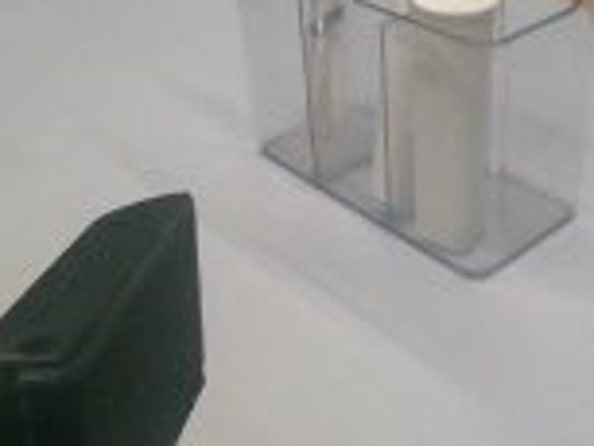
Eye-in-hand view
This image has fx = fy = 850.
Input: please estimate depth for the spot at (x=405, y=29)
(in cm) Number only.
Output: 24.8
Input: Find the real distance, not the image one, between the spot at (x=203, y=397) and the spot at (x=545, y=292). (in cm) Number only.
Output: 11.3
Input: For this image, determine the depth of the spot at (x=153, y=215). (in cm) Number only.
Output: 9.3
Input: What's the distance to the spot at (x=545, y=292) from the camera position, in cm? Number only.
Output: 26.9
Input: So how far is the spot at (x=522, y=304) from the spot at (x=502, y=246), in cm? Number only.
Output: 2.5
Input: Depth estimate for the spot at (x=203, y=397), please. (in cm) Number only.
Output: 24.6
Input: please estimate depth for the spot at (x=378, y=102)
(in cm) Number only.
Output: 27.4
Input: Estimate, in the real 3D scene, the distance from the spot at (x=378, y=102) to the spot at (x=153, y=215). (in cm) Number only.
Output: 18.9
